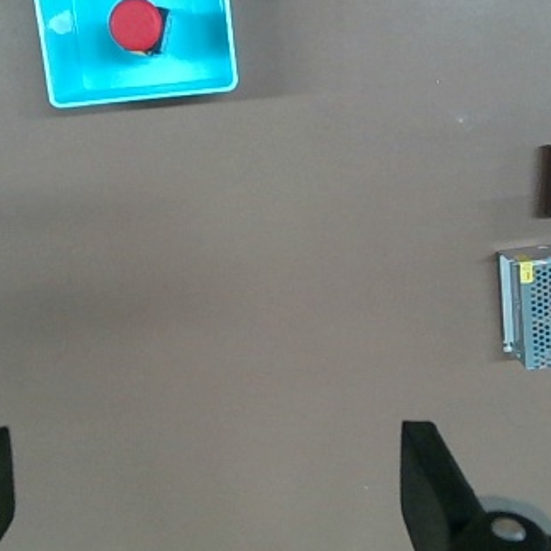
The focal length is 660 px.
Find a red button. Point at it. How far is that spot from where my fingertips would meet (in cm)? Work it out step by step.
Where the fingertips would meet: pixel (210, 440), depth ≈ 16.4 cm
Red button: pixel (136, 24), depth ≈ 48.1 cm
Forward = object depth - fingertip depth = 48.1 - 16.4 = 31.7 cm
Right of the fingertips ≈ -7.4 cm
Down from the fingertips ≈ -18.4 cm
Distance = sqrt(forward^2 + right^2 + down^2) = sqrt(31.7^2 + (-7.4)^2 + (-18.4)^2) = 37.4 cm
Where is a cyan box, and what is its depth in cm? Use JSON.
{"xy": [53, 31], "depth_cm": 50.8}
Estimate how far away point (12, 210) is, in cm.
58.7
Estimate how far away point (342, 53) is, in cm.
56.0
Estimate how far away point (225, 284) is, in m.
0.597
